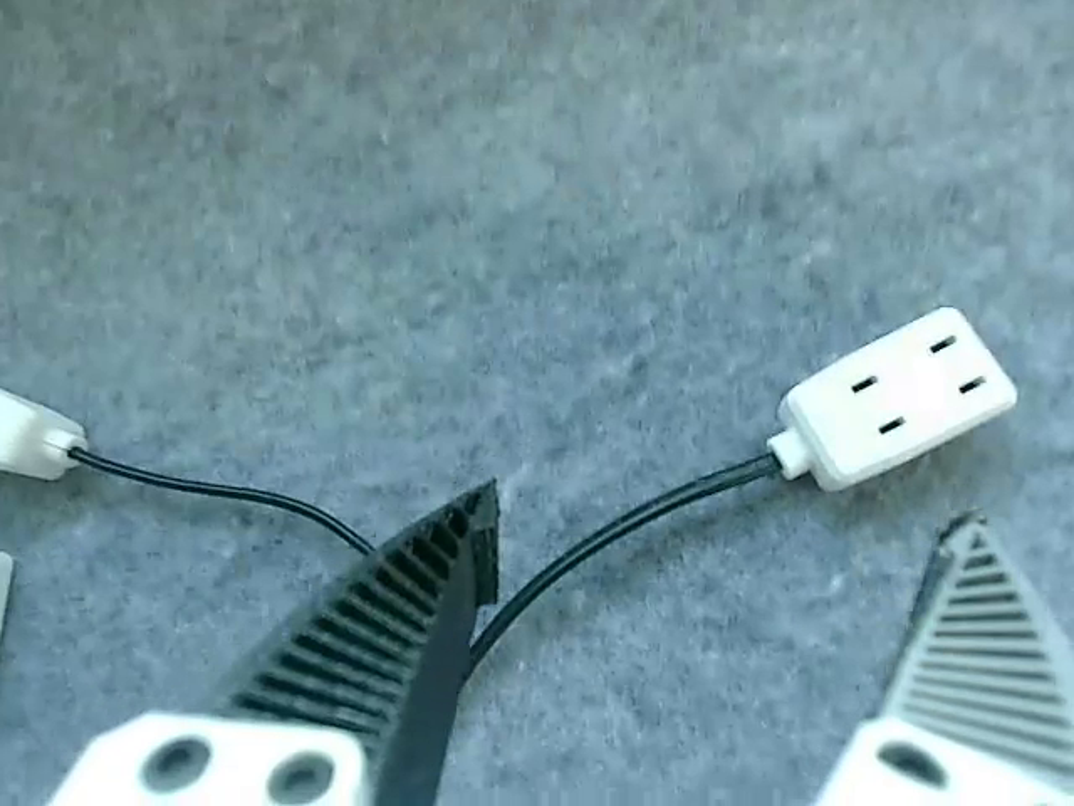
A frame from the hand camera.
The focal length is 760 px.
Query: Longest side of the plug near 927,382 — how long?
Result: 5.5 centimetres.
